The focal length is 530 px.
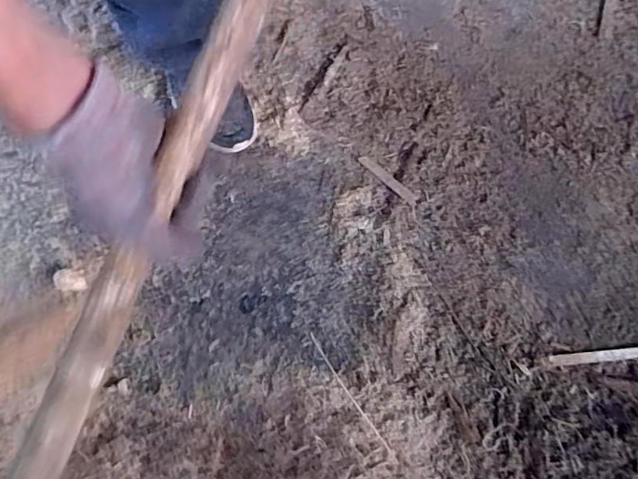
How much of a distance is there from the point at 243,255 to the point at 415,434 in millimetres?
345

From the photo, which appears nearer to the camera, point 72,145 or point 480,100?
point 72,145

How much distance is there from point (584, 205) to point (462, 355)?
283 millimetres

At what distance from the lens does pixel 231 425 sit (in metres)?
0.734

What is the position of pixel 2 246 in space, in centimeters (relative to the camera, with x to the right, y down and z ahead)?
(-47.3, 1.0, 79.5)

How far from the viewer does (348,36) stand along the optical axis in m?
0.845

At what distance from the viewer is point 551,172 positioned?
791 mm

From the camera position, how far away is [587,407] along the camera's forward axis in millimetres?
722

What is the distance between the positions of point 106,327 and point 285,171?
469 millimetres

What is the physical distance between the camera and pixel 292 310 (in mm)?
762

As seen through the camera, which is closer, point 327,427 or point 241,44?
point 241,44

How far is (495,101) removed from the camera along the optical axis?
82.7 cm

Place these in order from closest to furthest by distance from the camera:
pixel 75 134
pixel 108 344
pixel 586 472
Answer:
pixel 75 134 → pixel 108 344 → pixel 586 472

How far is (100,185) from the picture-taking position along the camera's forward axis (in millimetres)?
329

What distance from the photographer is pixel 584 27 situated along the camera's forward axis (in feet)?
2.727

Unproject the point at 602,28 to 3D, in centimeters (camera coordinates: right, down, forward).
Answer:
(43.5, -32.2, 82.4)

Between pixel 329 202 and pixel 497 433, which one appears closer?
pixel 497 433

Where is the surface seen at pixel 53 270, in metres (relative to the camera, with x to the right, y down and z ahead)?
(-0.391, 0.046, 0.782)

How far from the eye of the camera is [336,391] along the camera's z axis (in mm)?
724

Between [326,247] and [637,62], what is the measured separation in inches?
21.19

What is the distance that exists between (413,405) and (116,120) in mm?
548

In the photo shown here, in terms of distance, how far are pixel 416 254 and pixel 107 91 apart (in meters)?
0.530

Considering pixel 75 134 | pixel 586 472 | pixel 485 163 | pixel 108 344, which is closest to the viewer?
pixel 75 134
